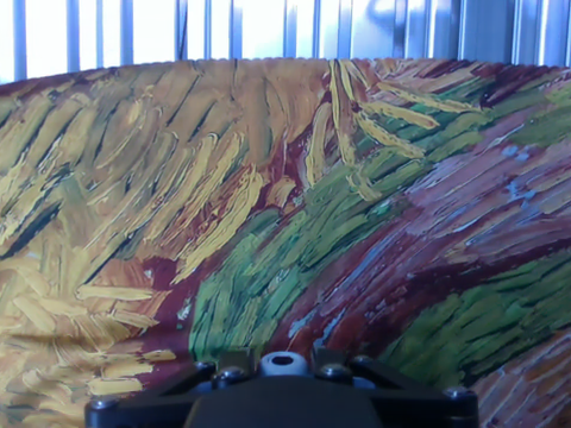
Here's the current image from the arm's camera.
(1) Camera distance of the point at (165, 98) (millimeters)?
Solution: 400 millimeters
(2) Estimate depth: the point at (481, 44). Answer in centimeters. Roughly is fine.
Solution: 39 centimeters
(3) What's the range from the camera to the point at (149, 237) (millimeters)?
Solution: 415 millimeters
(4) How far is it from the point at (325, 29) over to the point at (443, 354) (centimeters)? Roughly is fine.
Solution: 26 centimeters
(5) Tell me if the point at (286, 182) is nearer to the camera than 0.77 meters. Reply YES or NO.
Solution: YES
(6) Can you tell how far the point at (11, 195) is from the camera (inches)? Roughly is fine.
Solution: 16 inches
